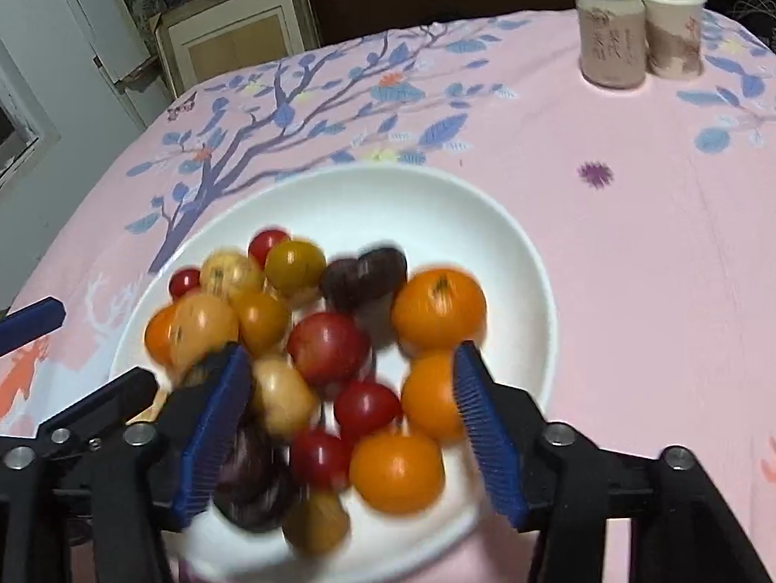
Input: To centre the paper cup in view, should the wrist camera pan right or left?
Output: right
Input: To help someone find the red tomato at column 327, row 346, should I tell them to look left of the paper cup in the image?
Output: yes
